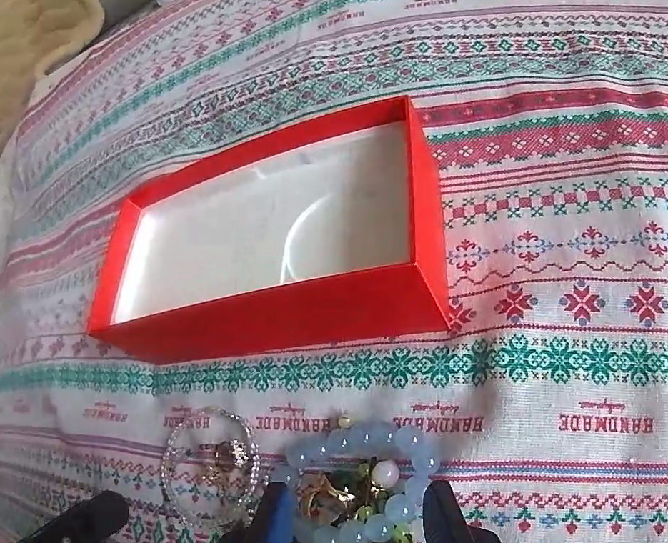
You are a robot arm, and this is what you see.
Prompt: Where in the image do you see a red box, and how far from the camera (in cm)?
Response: [280, 315], 18.0 cm

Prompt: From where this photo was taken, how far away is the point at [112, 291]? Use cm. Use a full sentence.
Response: The point at [112, 291] is at a depth of 22.9 cm.

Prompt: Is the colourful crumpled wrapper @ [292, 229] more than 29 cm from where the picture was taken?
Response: This photo doesn't show any colourful crumpled wrapper.

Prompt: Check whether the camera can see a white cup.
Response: No

